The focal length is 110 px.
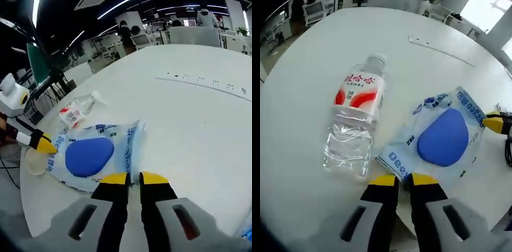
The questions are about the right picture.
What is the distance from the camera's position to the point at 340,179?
0.121 metres

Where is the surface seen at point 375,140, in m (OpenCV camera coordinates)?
(-0.014, 0.019, 0.144)

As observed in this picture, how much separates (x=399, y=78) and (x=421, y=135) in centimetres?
11.1

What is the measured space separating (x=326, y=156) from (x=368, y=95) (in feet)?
0.316

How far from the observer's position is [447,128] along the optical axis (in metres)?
0.149

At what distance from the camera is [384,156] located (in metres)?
0.123

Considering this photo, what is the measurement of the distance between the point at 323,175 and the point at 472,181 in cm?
23.9

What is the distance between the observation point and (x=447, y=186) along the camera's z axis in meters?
0.131

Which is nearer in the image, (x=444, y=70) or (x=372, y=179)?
(x=372, y=179)

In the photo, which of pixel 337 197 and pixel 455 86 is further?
pixel 455 86

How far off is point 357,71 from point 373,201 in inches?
4.97

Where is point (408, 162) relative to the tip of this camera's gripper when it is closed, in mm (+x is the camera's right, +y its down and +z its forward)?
(9, -5, 5)

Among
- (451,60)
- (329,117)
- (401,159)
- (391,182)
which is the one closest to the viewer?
(391,182)

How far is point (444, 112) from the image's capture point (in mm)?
164

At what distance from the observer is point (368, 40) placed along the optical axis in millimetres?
223

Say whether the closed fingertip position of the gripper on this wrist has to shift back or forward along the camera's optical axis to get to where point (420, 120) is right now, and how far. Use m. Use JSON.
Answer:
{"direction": "forward", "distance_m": 0.031}

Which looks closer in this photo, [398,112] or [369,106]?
[369,106]

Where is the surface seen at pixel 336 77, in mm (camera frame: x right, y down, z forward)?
(-91, -84, 170)

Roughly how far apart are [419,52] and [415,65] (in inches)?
2.76

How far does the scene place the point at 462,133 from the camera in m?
0.151

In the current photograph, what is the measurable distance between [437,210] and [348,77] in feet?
0.460

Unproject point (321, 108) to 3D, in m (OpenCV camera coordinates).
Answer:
(-0.101, -0.025, 0.148)

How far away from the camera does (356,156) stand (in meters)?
0.121

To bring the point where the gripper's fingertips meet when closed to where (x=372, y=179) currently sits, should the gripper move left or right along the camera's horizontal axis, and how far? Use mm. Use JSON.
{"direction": "left", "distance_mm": 37}

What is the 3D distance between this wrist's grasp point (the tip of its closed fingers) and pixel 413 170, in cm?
1.6

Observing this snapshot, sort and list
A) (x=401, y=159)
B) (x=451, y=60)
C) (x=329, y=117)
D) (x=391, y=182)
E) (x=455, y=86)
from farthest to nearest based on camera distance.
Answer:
(x=451, y=60) → (x=455, y=86) → (x=329, y=117) → (x=401, y=159) → (x=391, y=182)

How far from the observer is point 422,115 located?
0.157 meters
